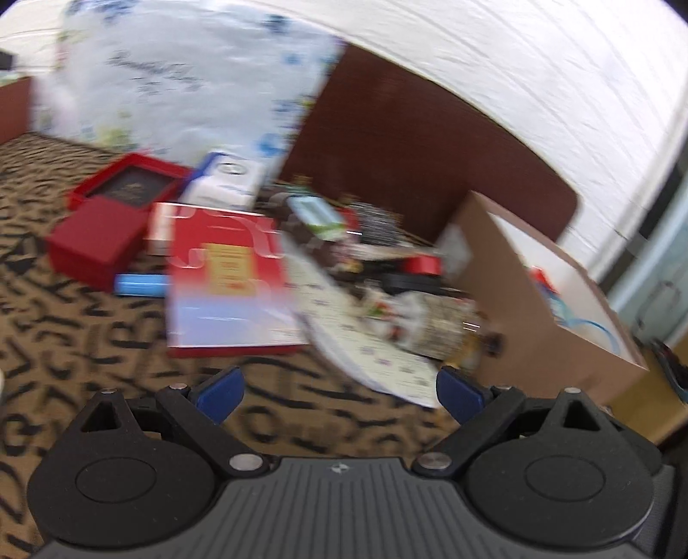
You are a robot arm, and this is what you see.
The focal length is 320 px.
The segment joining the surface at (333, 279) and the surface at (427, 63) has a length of 33.8 cm.
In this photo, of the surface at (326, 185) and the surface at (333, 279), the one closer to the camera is the surface at (333, 279).
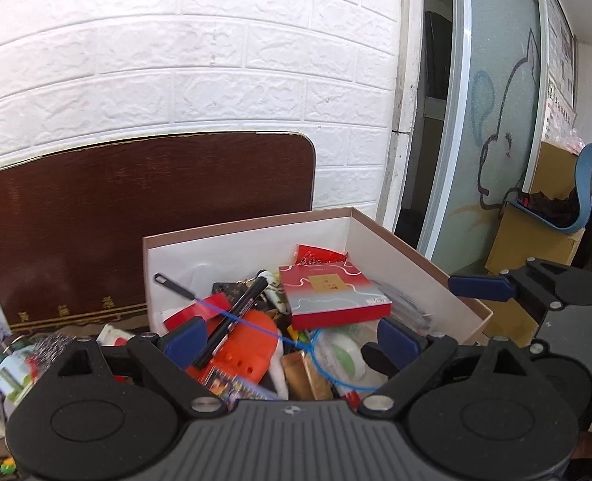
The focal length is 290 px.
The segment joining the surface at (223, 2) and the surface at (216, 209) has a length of 28.7 cm.
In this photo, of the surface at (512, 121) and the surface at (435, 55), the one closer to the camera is the surface at (512, 121).
